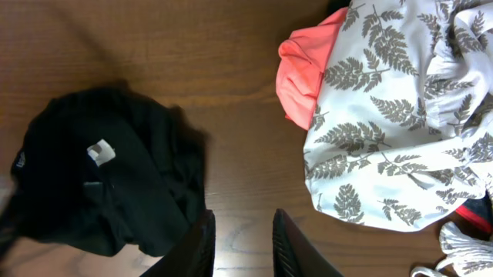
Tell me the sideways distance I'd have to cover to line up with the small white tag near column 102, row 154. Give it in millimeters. Left by 191 millimeters.
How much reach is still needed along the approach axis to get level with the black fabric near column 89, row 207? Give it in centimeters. Approximately 18.4 centimeters.
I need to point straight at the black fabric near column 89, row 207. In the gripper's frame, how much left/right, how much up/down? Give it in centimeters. Left by 20.3 centimeters, down by 14.7 centimeters.
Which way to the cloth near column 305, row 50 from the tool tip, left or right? Right.
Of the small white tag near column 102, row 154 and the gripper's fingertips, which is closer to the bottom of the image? The gripper's fingertips.
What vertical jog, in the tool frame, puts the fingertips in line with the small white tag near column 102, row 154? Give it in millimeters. Down by 88 millimeters.
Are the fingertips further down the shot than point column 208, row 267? No.
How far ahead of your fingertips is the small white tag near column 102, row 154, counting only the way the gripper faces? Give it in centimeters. Approximately 21.9 centimeters.
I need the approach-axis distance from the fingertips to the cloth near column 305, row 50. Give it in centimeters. Approximately 29.9 centimeters.
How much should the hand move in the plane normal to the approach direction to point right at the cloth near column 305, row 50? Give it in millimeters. Right by 84 millimeters, up by 37 millimeters.
